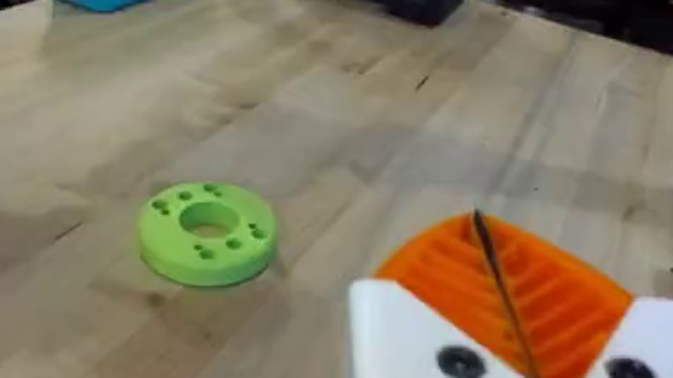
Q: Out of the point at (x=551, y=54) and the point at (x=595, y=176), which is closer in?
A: Measured from the camera, the closer of the point at (x=551, y=54) and the point at (x=595, y=176) is the point at (x=595, y=176).
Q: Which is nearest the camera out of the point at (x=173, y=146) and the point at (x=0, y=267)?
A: In this photo, of the point at (x=173, y=146) and the point at (x=0, y=267), the one closer to the camera is the point at (x=0, y=267).
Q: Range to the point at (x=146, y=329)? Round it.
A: The estimated depth of the point at (x=146, y=329) from the camera is 14 inches.
